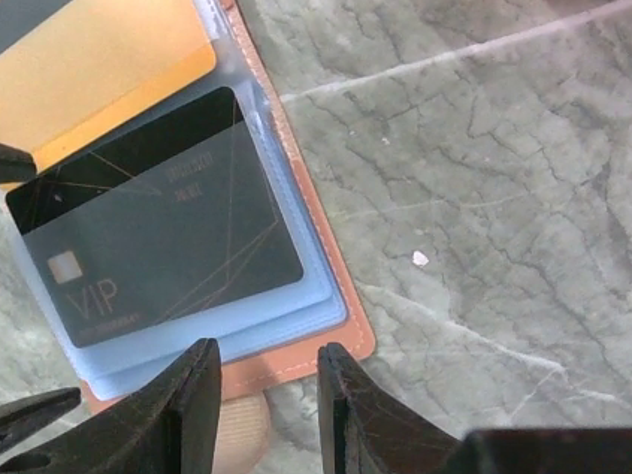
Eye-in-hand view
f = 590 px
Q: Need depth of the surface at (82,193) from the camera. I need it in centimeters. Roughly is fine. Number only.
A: 17
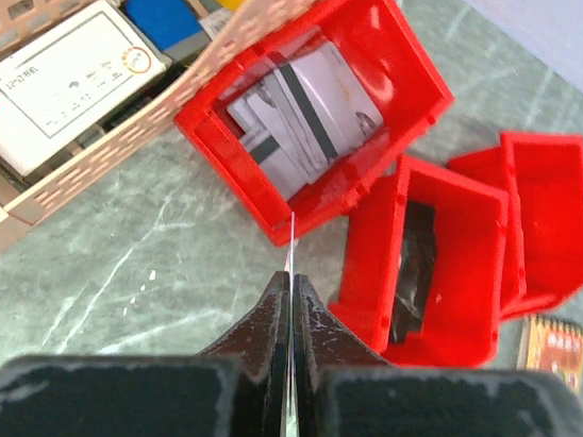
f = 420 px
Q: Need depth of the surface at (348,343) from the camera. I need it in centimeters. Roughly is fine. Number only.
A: 8
